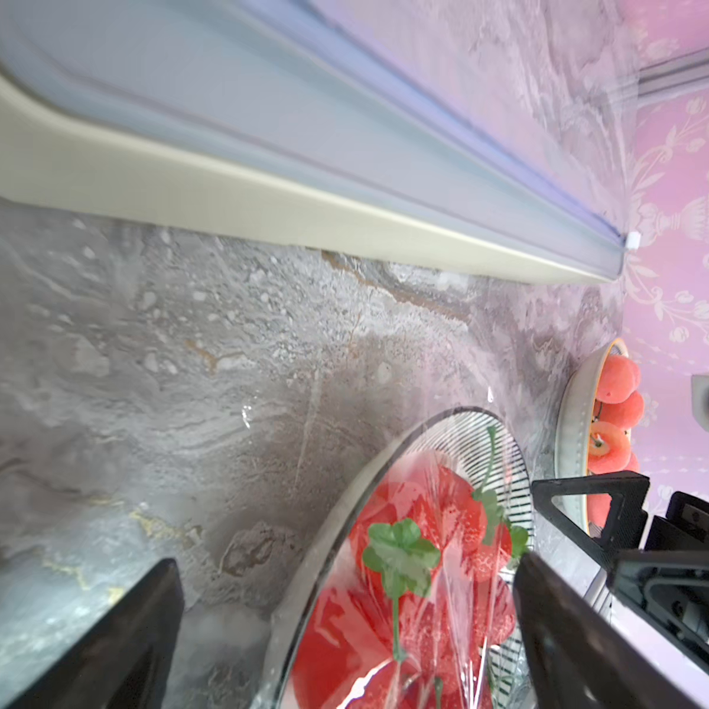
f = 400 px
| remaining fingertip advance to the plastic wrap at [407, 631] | 0.024 m. |
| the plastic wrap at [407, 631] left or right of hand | Right. |
